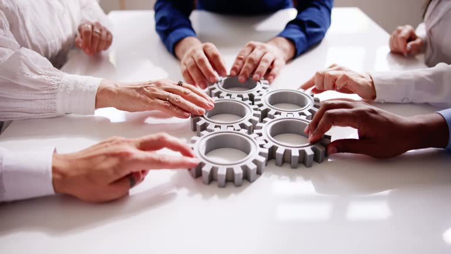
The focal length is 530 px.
In the real world, how wide is the gray plastic gear at (228,168)?
[a] 2.3 inches
[b] 3.5 inches
-> b
